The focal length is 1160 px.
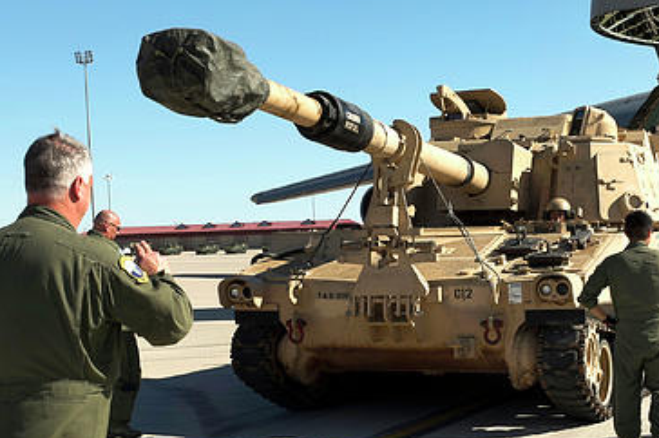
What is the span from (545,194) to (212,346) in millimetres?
7460

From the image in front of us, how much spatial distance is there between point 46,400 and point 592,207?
8498 mm

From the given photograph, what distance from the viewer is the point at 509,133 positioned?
12.1 metres

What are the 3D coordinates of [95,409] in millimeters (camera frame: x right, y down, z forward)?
(-687, 565, 3445)

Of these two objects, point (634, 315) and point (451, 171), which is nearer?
point (634, 315)

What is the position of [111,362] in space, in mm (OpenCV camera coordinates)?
(-647, 433, 3499)

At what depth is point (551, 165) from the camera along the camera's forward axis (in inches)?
452

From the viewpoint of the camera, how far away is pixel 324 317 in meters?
9.57

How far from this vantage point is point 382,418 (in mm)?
9793

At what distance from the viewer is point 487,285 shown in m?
8.98

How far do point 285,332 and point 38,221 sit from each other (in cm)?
641

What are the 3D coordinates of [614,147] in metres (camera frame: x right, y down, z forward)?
(2.89, -0.72, 11.57)

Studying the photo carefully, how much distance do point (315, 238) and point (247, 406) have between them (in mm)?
1769

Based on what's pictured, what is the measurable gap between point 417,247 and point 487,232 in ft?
3.26

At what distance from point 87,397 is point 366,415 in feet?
22.3

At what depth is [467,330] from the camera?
356 inches

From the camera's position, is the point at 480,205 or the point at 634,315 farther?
the point at 480,205

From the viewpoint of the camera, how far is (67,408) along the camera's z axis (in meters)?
3.38

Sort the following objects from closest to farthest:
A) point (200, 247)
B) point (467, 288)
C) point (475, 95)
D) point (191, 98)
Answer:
point (191, 98), point (467, 288), point (475, 95), point (200, 247)

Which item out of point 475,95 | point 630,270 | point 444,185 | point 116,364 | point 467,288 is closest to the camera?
point 116,364

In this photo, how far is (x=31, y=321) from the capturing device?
3.37 meters

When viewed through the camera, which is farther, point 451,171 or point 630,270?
point 451,171

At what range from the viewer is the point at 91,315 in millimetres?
3414
